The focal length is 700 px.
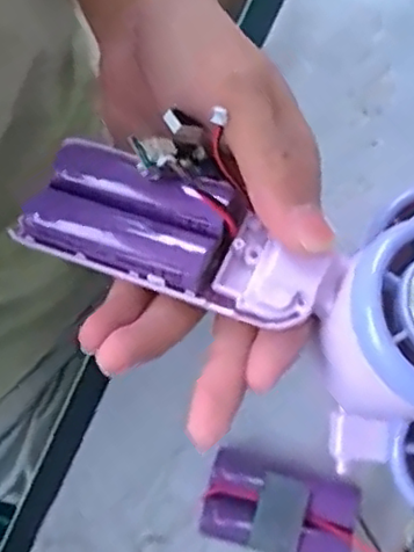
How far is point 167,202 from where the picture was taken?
0.766 feet

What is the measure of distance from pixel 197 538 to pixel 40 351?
0.552ft

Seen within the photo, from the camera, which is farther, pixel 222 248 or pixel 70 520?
pixel 70 520

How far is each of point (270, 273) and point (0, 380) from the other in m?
0.284

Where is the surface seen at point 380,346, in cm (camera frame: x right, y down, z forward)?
(4.8, 1.9, 19.7)

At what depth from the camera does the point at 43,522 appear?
0.344 m

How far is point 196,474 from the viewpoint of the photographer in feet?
1.129

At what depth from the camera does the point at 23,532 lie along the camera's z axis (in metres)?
0.346

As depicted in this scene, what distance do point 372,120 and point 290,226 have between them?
0.167m

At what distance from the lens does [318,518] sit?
32.2cm

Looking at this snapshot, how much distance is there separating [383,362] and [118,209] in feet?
0.327

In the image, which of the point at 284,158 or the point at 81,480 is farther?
the point at 81,480

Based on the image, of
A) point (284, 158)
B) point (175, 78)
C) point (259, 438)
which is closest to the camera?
point (284, 158)

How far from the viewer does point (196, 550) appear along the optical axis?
1.121ft

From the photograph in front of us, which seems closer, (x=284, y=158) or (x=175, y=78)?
(x=284, y=158)

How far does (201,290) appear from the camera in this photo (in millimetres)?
226

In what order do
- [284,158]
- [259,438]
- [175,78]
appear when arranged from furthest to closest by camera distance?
[259,438] → [175,78] → [284,158]

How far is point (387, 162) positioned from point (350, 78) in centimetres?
5.2

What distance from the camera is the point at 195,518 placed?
1.123 feet

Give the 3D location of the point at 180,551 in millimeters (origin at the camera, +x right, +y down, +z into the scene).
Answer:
(-10, 119, 341)

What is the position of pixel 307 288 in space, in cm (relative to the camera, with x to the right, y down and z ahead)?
(3.1, 0.3, 21.4)

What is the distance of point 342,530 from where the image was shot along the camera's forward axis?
0.322 metres

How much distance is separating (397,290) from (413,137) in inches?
6.54
